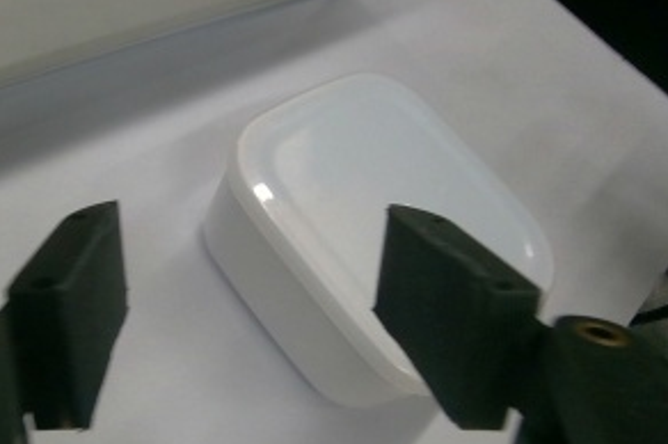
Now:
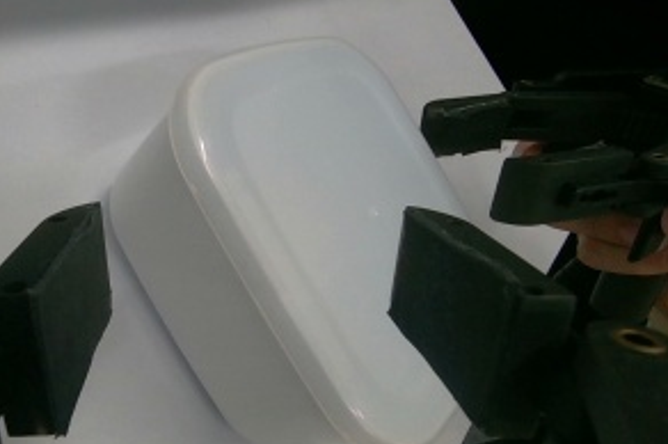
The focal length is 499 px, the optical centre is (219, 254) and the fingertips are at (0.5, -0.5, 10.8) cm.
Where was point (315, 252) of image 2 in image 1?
[353, 246]
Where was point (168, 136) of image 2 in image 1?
[228, 176]
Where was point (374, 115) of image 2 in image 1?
[409, 129]
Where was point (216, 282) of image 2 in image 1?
[281, 278]
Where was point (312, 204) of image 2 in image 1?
[348, 209]
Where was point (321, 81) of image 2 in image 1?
[353, 110]
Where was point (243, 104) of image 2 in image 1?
[281, 142]
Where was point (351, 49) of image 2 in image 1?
[382, 77]
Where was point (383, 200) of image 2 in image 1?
[422, 198]
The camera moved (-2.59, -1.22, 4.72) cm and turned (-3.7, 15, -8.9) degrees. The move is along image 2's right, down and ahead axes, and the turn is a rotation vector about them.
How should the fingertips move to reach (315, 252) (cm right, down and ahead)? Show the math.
Match in image 1: (353, 246)
Lens distortion: small
With the camera's turn undone = (353, 246) rotated by (3.7, -15, 8.9) degrees = (222, 225)
Parallax in x = 222 - 315 = -93 px
Pixels from centre = 222 - 219 = 3 px
Depth = (focal length * move right - pixels from centre * move ahead) / parallax = (499 * (-2.59) - 3 * 4.72) / (-93) = (-1292.41 - 14.16) / (-93) = -1306.57 / (-93) = 14.0 cm
Right of the camera = (x - centre x) * depth / focal length = (315 - 219) * 14.0 / 499 = 2.7 cm
Down from the camera = (y - centre y) * depth / focal length = (252 - 254) * 14.0 / 499 = -0.1 cm
Offset = (right, down, depth) - fingertips = (2.7, -0.1, 14.0) - (0.5, -0.5, 10.8) = (2.2, 0.4, 3.2) cm
Between the fingers? no
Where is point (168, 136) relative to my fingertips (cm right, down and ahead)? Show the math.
Match in image 1: (228, 176)
Lens distortion: small
With the camera's turn undone = (228, 176) rotated by (3.7, -15, 8.9) degrees = (110, 132)
Parallax in x = 110 - 168 = -58 px
Pixels from centre = 110 - 219 = -109 px
Depth = (focal length * move right - pixels from centre * move ahead) / parallax = (499 * (-2.59) - (-109) * 4.72) / (-58) = (-1292.41 - (-514.48)) / (-58) = -777.93 / (-58) = 13.4 cm
Right of the camera = (x - centre x) * depth / focal length = (168 - 219) * 13.4 / 499 = -1.4 cm
Down from the camera = (y - centre y) * depth / focal length = (136 - 254) * 13.4 / 499 = -3.2 cm
Offset = (right, down, depth) - fingertips = (-1.4, -3.2, 13.4) - (0.5, -0.5, 10.8) = (-1.9, -2.7, 2.6) cm
Between the fingers? no
